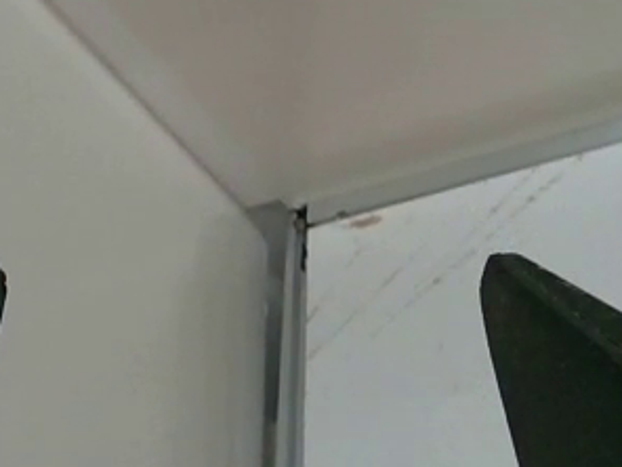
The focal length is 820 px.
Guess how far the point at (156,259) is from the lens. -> 66.0cm
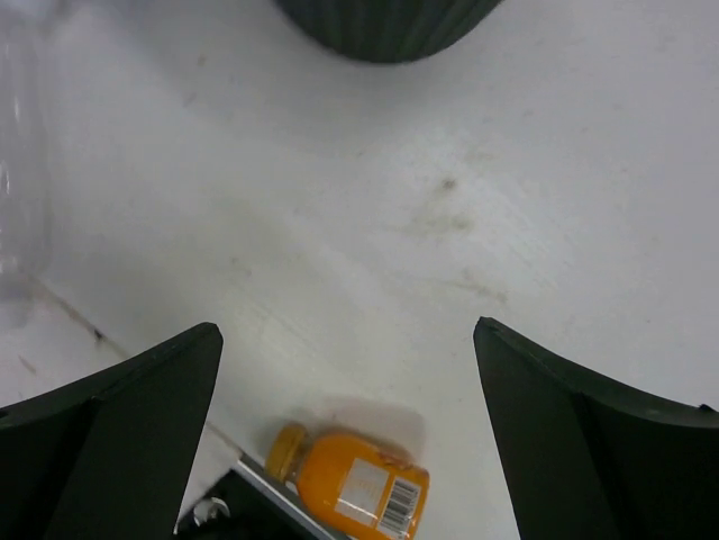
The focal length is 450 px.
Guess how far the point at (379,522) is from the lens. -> 29.7cm
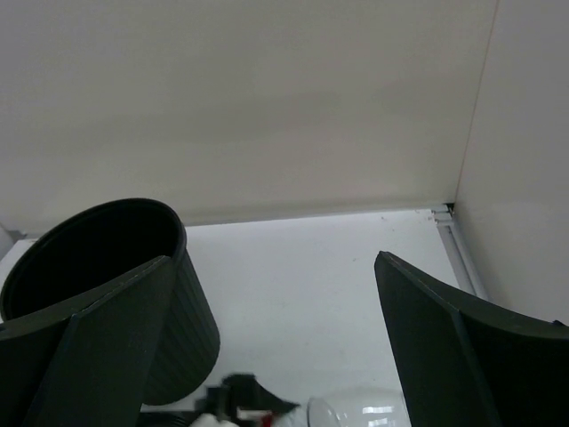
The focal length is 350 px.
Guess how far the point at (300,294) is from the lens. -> 68.8cm
